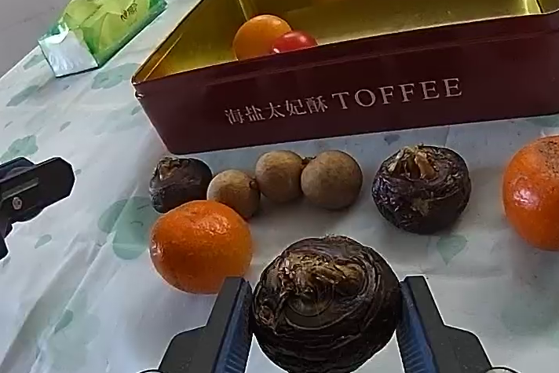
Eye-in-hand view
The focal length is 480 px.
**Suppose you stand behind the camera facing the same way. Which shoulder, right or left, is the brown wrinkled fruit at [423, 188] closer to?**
Right.

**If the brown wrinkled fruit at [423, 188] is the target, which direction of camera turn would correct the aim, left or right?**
Right.

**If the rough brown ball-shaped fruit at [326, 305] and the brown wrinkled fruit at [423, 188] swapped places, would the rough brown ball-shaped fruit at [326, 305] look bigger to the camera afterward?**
No.

